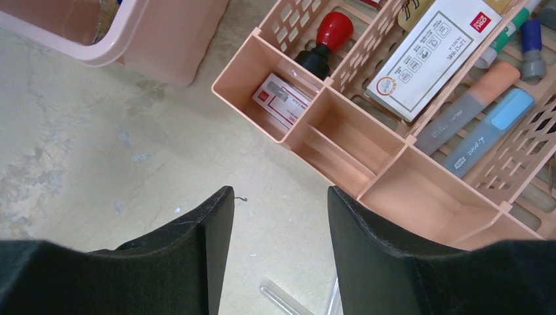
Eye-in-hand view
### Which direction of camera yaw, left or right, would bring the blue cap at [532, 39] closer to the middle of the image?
right

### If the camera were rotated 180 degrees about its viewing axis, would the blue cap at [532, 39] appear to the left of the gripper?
yes

